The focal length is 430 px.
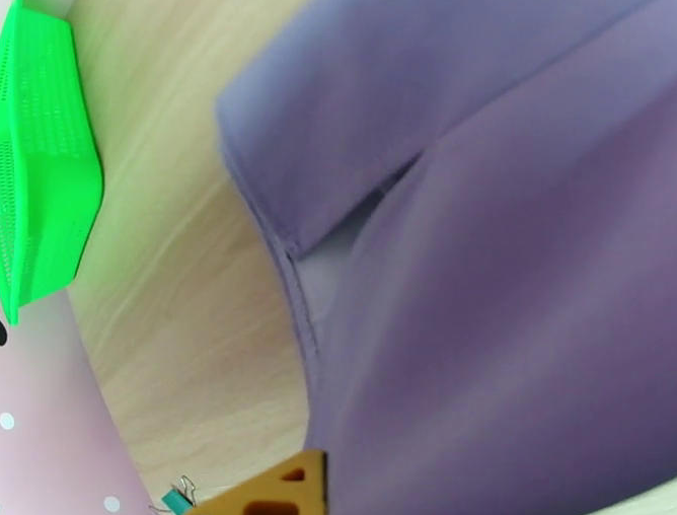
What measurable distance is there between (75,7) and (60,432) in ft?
1.79

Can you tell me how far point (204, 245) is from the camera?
0.26m

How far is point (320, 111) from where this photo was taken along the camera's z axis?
0.19 metres

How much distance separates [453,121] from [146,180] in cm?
23.5

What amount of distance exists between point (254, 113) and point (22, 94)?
261 millimetres

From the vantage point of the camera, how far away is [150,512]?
1.444ft

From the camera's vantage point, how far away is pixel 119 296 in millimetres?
350

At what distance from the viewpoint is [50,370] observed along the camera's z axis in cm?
44.0

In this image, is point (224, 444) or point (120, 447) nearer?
point (224, 444)

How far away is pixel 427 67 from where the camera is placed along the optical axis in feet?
0.51

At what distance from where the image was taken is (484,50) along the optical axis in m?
0.14

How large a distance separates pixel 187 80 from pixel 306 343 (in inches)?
7.22

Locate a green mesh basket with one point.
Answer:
(33, 163)

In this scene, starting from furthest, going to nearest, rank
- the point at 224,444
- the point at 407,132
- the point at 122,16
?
the point at 122,16
the point at 224,444
the point at 407,132

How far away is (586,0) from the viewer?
113 millimetres

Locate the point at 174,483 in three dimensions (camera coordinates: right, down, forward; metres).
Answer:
(-0.161, 0.223, 0.352)

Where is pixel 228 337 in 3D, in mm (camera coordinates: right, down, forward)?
(-68, 49, 255)

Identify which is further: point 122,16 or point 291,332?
point 122,16
